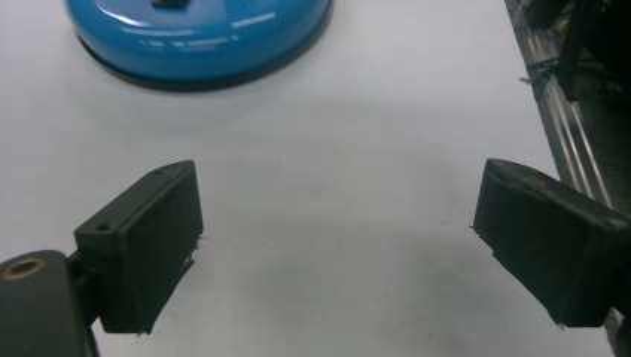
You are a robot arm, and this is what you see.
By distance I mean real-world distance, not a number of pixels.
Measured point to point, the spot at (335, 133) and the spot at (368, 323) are 8 centimetres apart.
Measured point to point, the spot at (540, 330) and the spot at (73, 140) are 19 centimetres apart.
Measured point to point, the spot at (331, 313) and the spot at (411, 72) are 12 centimetres apart.
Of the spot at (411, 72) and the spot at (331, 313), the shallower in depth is the spot at (331, 313).
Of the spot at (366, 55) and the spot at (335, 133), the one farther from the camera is the spot at (366, 55).
